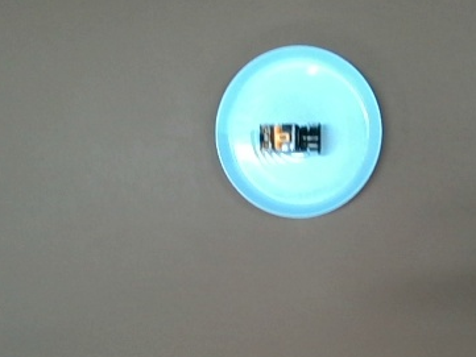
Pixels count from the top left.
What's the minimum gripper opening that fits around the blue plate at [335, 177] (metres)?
~0.187 m

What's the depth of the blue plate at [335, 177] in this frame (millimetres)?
~581 mm

